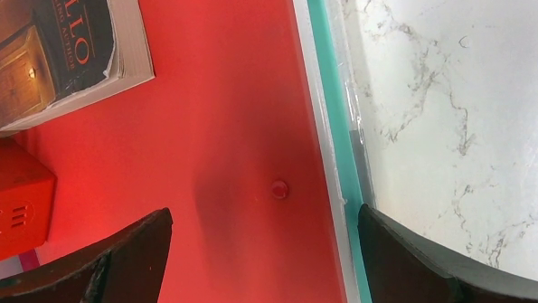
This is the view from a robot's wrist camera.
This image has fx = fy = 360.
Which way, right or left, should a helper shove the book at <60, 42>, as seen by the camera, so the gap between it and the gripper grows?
left

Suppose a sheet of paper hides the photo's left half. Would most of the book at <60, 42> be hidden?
yes

